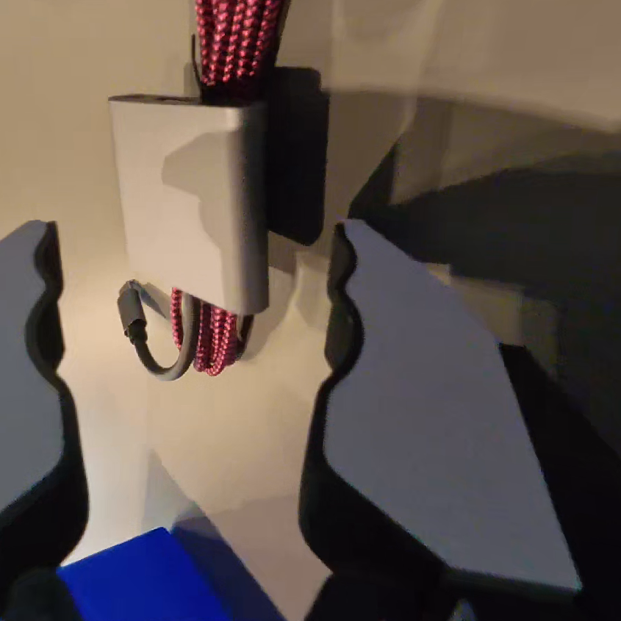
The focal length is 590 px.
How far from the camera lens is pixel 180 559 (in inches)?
10.49

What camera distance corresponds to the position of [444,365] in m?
0.093

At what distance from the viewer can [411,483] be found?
0.075 meters

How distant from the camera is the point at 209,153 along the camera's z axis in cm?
13.7

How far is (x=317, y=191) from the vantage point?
0.496 feet
